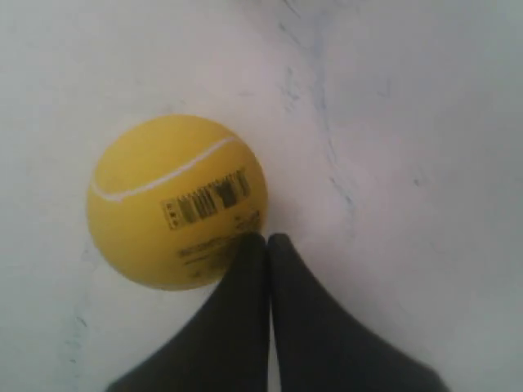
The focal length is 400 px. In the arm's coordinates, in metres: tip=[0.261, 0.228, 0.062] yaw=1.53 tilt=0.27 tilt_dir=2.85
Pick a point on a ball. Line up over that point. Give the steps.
Ball: at (176, 191)
Where the gripper would land: (248, 238)
Offset right in the picture ≈ -0.024 m
Offset up in the picture ≈ 0.028 m
Picture right, in the arm's axes = (cos(yaw), sin(yaw)) = (cos(1.53), sin(1.53)) = (0.041, 0.999)
Picture up, in the arm's axes = (-sin(yaw), cos(yaw)) = (-0.999, 0.041)
Move = offset right * picture right + offset up * picture up = -0.024 * (0.041, 0.999) + 0.028 * (-0.999, 0.041) = (-0.029, -0.023) m
Goal = tip + move = (0.261, 0.228) + (-0.029, -0.023) = (0.232, 0.205) m
Distance to move = sqrt((-0.029)^2 + (-0.023)^2) = 0.037 m
Lined up before moving (within 0.02 m)? 0.037 >= 0.02, so no
